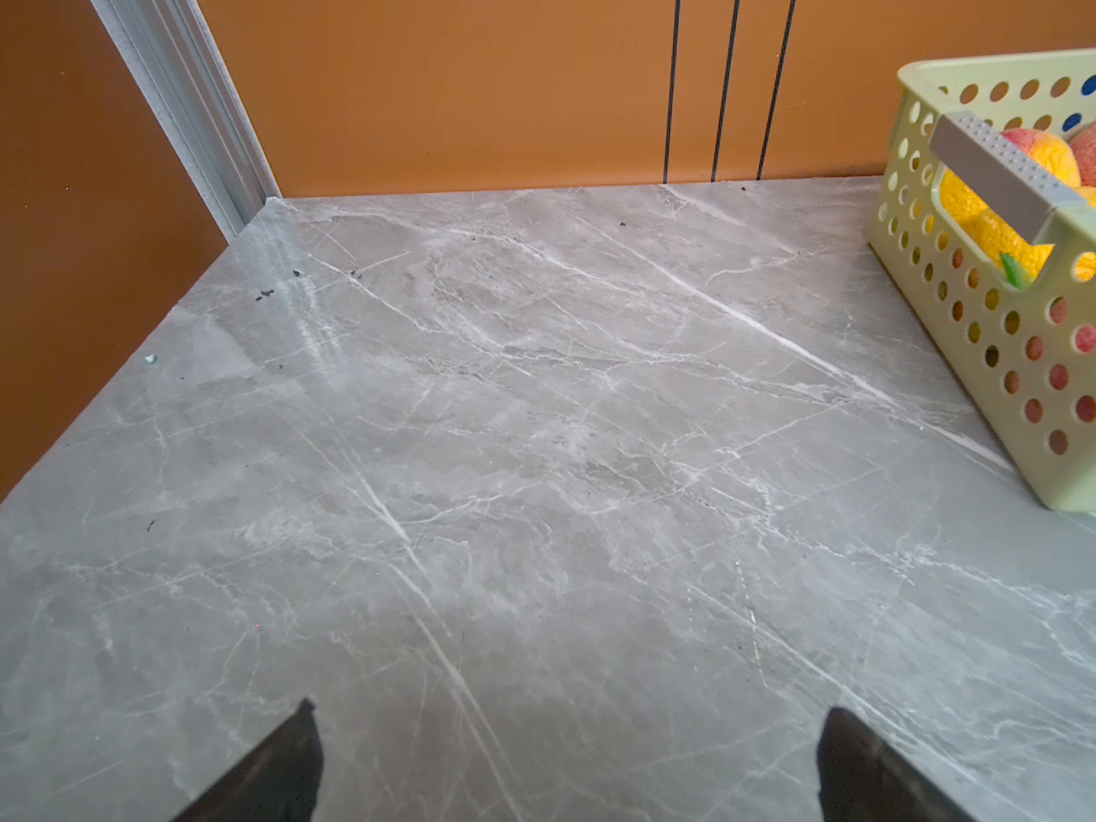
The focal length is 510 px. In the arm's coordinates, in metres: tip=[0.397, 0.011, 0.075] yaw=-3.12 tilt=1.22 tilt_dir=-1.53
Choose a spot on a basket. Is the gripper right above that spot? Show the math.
Basket: pixel (1091, 379)
Spot straight below the gripper: (584, 807)
Error right in the picture ≈ 0.165 m
Error up in the picture ≈ 0.098 m
Picture right, in the arm's axes = (cos(yaw), sin(yaw)) = (cos(-3.12), sin(-3.12)) = (-1.000, -0.022)
Picture up, in the arm's axes = (-sin(yaw), cos(yaw)) = (0.022, -1.000)
Move = error right · picture right + error up · picture up = 0.165 · (-1.000, -0.022) + 0.098 · (0.022, -1.000) = (-0.163, -0.102) m
Goal = tip + move = (0.397, 0.011) + (-0.163, -0.102) = (0.234, -0.091) m
Distance to move = √((-0.163)² + (-0.102)²) = 0.192 m
Lined up (within 0.02 m)? 0.192 ≥ 0.02, so no
